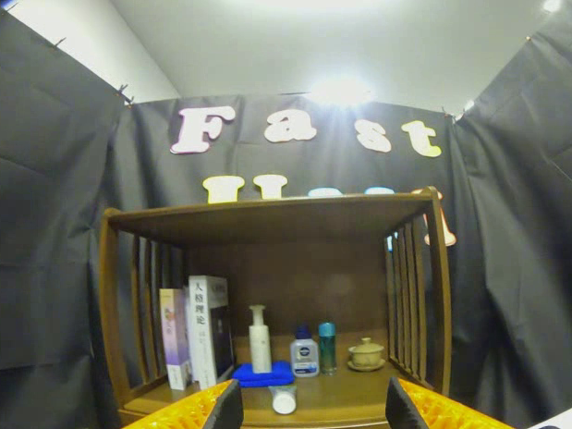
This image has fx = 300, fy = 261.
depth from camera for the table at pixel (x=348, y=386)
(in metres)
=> around 0.503 m
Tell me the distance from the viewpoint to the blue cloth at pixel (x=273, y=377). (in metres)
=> around 0.543 m
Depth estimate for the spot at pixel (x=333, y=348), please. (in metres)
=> around 0.610 m
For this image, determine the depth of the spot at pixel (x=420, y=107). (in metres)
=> around 1.835 m
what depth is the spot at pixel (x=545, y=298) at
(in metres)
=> around 0.733 m
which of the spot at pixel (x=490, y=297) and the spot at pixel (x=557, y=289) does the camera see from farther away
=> the spot at pixel (x=490, y=297)
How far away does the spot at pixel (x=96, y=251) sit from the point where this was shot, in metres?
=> around 1.000 m
